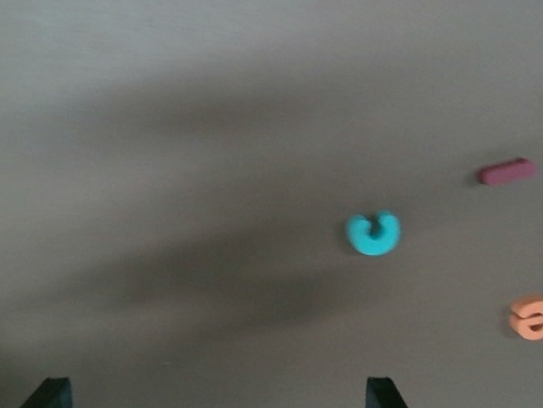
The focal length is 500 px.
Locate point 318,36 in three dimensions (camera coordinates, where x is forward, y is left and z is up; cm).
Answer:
(23.4, -2.2, 7.8)

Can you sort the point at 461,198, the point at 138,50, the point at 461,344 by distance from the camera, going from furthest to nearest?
the point at 461,344, the point at 461,198, the point at 138,50

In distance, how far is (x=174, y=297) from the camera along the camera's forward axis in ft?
0.851

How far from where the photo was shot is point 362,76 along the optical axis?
24.2 centimetres

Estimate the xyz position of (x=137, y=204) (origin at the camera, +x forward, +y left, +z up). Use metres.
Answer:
(0.242, 0.066, 0.000)

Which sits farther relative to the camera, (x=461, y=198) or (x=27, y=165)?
(x=461, y=198)

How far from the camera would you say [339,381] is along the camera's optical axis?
0.954 feet

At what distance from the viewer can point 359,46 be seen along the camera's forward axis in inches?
9.37

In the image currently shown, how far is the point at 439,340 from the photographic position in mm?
294

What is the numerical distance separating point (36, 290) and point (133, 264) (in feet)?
0.164

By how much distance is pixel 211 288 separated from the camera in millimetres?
261

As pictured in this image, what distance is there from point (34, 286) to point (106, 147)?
3.17 inches

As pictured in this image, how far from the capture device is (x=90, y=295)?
0.251 meters

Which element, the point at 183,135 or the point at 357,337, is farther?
the point at 357,337

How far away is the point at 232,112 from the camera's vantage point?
0.778 ft

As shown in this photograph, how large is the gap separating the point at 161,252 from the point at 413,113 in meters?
0.145

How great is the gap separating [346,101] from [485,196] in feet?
0.312

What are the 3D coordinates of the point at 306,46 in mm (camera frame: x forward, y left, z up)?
(234, -16, 74)

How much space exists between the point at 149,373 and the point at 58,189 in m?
0.112

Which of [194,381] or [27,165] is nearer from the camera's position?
[27,165]

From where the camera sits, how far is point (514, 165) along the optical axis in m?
0.263

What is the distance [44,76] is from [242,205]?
11.0cm

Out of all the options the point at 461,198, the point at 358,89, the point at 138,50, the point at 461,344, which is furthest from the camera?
the point at 461,344
